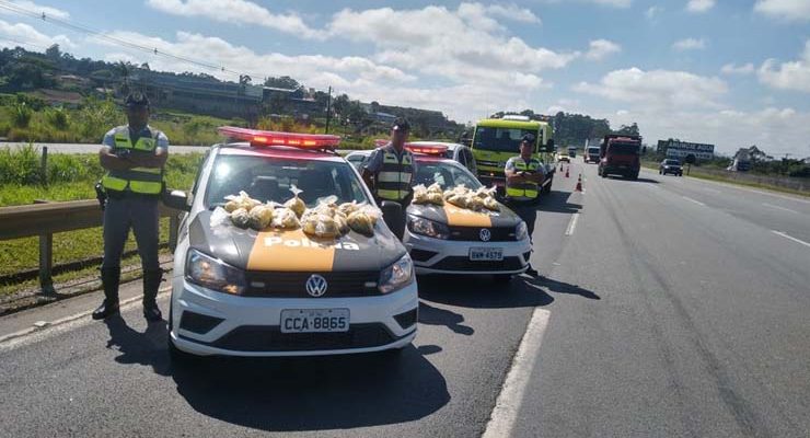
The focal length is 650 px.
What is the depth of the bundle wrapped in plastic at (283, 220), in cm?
487.9
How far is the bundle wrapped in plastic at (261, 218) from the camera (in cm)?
479.3
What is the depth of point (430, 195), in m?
8.148
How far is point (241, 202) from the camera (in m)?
4.969
